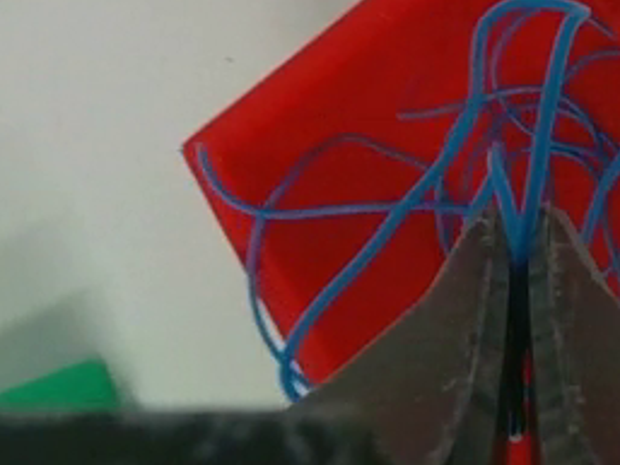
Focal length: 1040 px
Query: Need depth of the point at <85, 336> from the camera. [millimeters]
Result: 414 mm
Query: What's the camera's distance to the point at <107, 37> (millimeters)?
Result: 387 mm
Query: How far off is the point at <107, 37> from the point at <85, 56> (millimeters)?
Result: 13 mm
Query: please estimate depth for the point at <85, 56>
[millimeters]
Result: 395 mm
Query: Is the point at <20, 83> set back farther from the camera than the point at <336, 295>? (yes/no)
Result: yes
Query: how far the point at <336, 295> from the point at <85, 336>
[millimeters]
Result: 166 mm
Query: How far is the point at <237, 167> from where the picture was taken (millimeters)?
Result: 262 mm
Query: Please tell me the depth of the point at <326, 222> as seen from the camera. [millimeters]
Result: 281 mm
